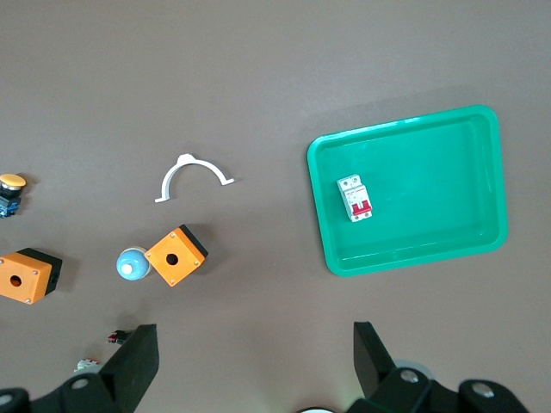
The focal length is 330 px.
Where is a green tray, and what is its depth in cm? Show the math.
Pixel: (429, 169)
Endpoints: (316, 208), (502, 174)
Span in pixels = sqrt((502 - 316)^2 + (208 - 174)^2) = 189 px
True span: about 33.0 cm
Distance = focal length * true span / span in pixels = 330 * 33.0 / 189 = 57.6 cm
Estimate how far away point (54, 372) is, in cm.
71.0
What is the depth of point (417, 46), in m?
0.571
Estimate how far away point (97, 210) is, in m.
0.644
